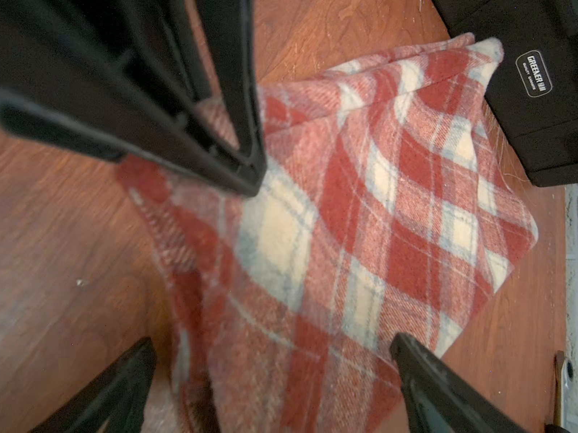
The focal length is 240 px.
Tell me the distance from the viewpoint to point column 547, row 368. In metres, please. -> 0.378 meters.
What's the z-distance of point column 539, row 58 from the camera? In metres, please. -> 0.299 meters.
Taking point column 458, row 147 as the reference, how far behind it is point column 567, row 354 in depth? In metres, please. -> 0.163 meters.
How far away does point column 407, row 358 sit from the point where this was shot? In metres, please. -> 0.090 meters.
